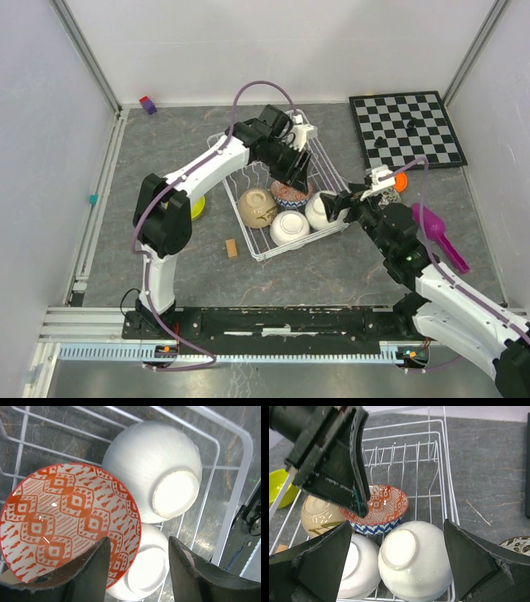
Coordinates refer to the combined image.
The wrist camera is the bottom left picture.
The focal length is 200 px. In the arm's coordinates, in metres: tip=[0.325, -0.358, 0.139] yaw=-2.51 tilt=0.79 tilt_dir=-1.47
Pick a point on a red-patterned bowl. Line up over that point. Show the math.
Red-patterned bowl: pixel (59, 519)
Where the gripper would land: (122, 528)
Error right in the image: about -0.050 m
Error up in the image: about 0.008 m
Image right, in the arm's axes = (cos(yaw), sin(yaw)) = (cos(-2.51), sin(-2.51)) = (-0.807, -0.590)
Image up, in the arm's axes = (-sin(yaw), cos(yaw)) = (0.590, -0.807)
Move = error right * image right + error up * image up = -0.050 * (-0.807, -0.590) + 0.008 * (0.590, -0.807) = (0.045, 0.023) m
New position = tip + move = (0.325, -0.358) + (0.045, 0.023) = (0.370, -0.335) m
Length of the move = sqrt(0.045^2 + 0.023^2) = 0.051 m
Lined up before the move (within 0.02 m)? 0.051 >= 0.02, so no
